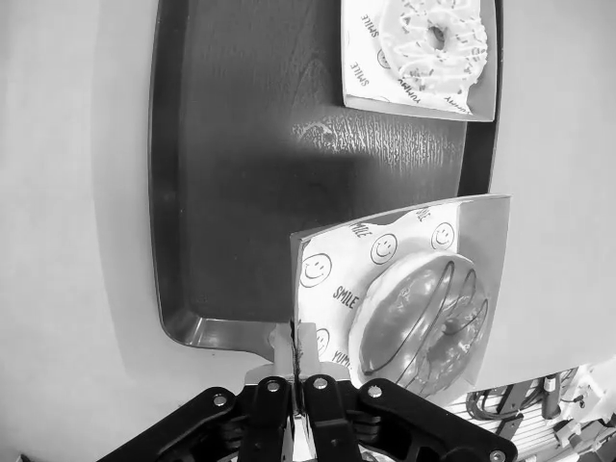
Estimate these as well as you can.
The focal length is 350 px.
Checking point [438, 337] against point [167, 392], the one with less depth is point [438, 337].
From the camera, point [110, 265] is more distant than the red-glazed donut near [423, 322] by 0.147 m.
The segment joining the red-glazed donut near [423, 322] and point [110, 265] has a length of 0.289 m.
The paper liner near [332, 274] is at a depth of 0.157 m.
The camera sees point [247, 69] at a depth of 0.254 m.
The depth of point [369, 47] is 0.249 m.
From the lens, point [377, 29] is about 0.244 m away.
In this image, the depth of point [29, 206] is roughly 0.278 m.
